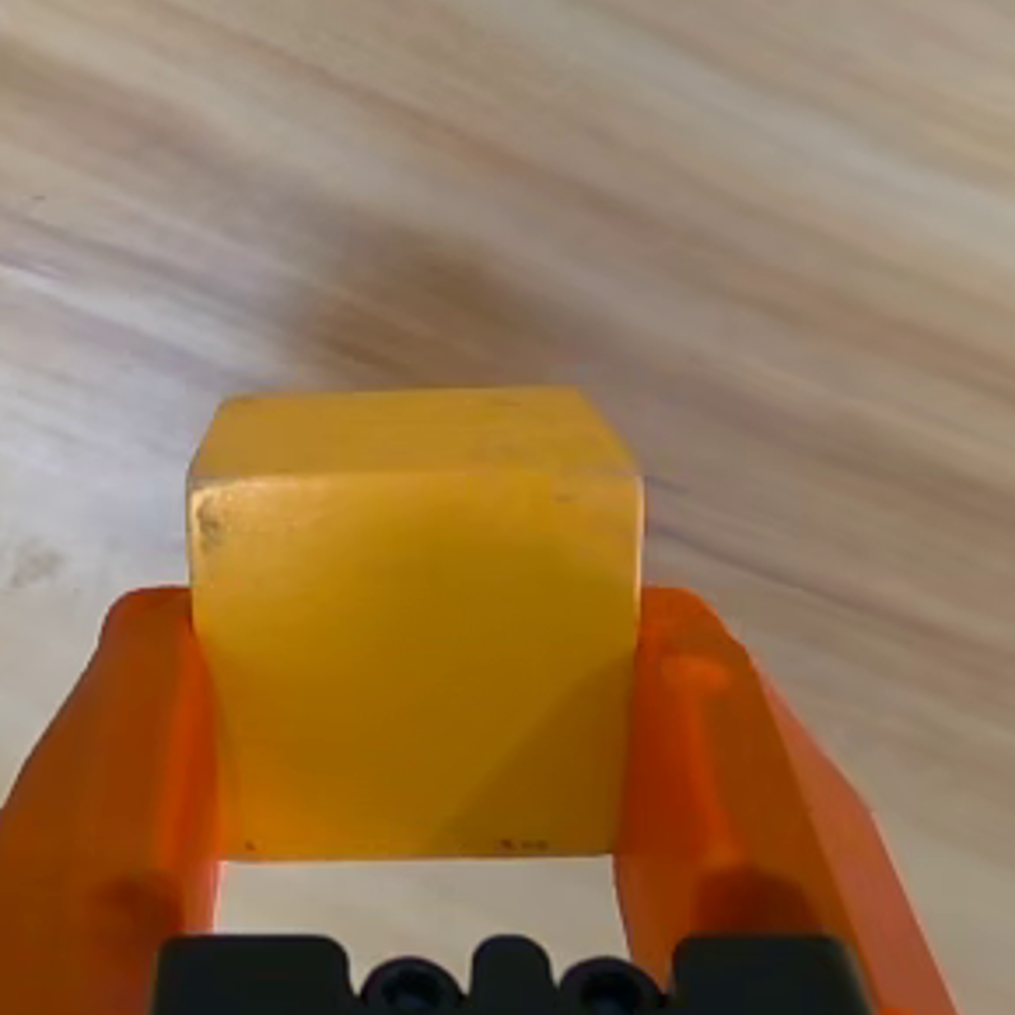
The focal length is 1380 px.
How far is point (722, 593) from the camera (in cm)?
21.9
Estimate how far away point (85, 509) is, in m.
0.216
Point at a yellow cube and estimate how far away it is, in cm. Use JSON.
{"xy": [411, 558], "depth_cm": 12.6}
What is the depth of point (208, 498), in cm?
12.5
